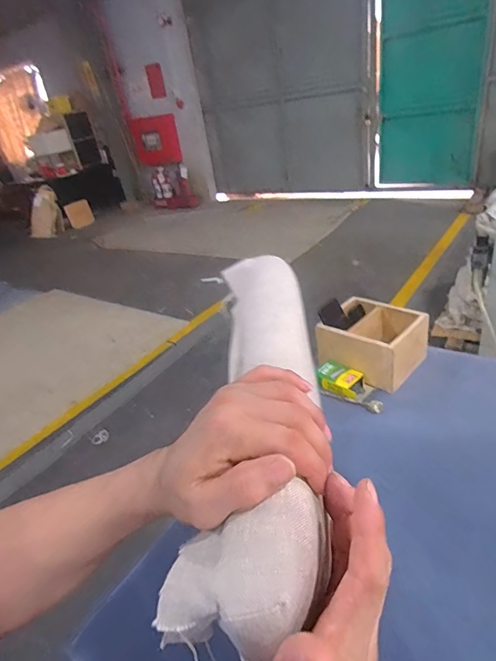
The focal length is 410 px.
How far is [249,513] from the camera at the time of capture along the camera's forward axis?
0.819 feet

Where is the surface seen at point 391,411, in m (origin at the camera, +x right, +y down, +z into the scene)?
(0.326, 0.184, 0.921)

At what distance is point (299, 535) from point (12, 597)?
248 mm

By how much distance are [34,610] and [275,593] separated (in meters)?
0.235

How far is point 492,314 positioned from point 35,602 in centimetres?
155.4

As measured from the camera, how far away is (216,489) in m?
0.253

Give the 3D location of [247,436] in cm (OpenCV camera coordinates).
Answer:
(-0.1, 6.9, 26.3)

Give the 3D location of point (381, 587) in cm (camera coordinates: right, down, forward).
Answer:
(7.0, 13.4, 21.2)

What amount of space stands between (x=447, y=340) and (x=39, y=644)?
2.247 meters

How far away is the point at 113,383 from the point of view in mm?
2637

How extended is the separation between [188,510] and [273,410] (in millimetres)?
84

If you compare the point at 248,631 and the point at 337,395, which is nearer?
the point at 248,631

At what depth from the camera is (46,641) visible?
1326mm

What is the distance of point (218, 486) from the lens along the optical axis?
0.831 ft

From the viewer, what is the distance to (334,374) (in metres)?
1.038

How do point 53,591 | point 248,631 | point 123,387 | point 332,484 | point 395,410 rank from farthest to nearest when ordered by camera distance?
point 123,387, point 395,410, point 53,591, point 332,484, point 248,631

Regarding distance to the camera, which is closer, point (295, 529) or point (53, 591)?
point (295, 529)

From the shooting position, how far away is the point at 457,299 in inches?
91.78

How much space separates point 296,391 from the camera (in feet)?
1.001

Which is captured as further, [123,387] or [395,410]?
[123,387]

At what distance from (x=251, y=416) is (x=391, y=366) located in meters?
0.768

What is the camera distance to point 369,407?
945mm

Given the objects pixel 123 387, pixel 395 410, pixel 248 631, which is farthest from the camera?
pixel 123 387
